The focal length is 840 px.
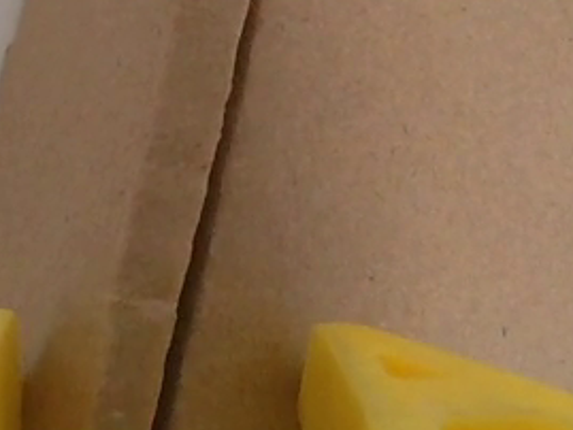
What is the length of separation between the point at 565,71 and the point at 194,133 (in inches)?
2.58

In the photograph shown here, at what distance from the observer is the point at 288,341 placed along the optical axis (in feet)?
0.330

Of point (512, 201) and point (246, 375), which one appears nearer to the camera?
point (246, 375)

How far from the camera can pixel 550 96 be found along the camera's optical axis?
127 millimetres

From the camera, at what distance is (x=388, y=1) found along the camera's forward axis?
10.5 centimetres

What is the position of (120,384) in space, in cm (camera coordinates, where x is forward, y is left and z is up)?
(8.6, 1.7, -1.7)

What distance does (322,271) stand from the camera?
0.103 m

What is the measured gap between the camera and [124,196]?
0.286ft

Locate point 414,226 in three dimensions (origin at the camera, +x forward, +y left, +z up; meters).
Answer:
(0.112, -0.016, -0.001)

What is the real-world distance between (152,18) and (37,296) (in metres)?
0.036

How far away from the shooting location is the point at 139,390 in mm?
88

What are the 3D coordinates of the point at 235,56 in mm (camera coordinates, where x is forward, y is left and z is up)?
(91, 6, 17)

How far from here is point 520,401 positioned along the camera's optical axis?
79mm

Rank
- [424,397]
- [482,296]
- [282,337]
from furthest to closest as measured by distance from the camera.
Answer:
[482,296]
[282,337]
[424,397]

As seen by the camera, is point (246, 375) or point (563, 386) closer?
point (246, 375)

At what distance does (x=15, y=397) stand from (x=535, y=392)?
54 mm

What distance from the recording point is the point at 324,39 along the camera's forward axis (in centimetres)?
9.9

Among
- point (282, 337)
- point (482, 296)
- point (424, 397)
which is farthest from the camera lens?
point (482, 296)

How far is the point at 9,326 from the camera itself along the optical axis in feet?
0.286

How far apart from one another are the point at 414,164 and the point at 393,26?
0.059ft

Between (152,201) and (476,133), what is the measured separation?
0.051m

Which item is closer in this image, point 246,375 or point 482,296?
point 246,375
